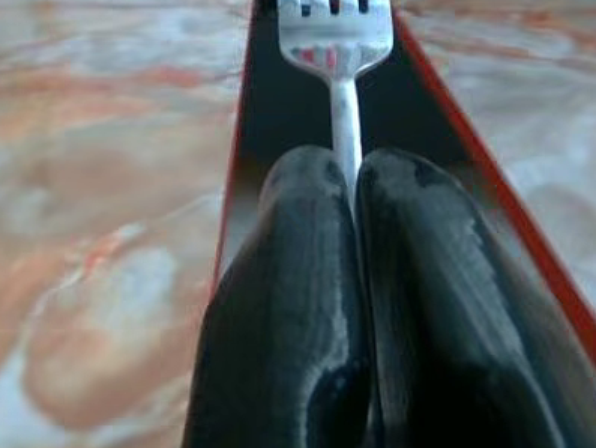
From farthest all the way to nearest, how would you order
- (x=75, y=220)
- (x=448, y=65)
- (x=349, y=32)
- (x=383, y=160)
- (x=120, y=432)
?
1. (x=448, y=65)
2. (x=75, y=220)
3. (x=120, y=432)
4. (x=349, y=32)
5. (x=383, y=160)

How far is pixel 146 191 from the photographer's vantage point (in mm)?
305

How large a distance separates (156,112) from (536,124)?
0.784 ft

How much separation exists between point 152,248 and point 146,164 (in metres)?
0.078

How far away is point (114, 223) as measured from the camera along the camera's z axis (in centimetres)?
28.2

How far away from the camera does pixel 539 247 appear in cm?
28.0

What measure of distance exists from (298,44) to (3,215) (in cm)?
21.6

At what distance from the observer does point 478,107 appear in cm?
41.0

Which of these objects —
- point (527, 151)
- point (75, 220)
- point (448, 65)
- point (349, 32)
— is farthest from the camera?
point (448, 65)

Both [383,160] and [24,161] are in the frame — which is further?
[24,161]

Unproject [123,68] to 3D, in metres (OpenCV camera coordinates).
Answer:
(-0.133, -0.118, 0.450)

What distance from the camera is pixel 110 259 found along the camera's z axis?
259 millimetres

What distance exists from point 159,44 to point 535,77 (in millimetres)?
296

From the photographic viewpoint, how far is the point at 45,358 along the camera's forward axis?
0.212 metres

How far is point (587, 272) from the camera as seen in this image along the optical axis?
0.848 ft

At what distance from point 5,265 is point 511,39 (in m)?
0.446

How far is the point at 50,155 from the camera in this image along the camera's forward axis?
1.097 feet

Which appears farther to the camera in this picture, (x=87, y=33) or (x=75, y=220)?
(x=87, y=33)

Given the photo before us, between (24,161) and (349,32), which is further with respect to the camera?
(24,161)

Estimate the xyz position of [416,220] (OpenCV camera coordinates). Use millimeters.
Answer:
(14, 0, 71)

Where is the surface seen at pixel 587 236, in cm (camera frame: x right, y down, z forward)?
(13.0, 0.5, 28.1)

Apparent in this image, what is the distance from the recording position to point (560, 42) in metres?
0.518

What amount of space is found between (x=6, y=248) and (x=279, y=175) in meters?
0.222
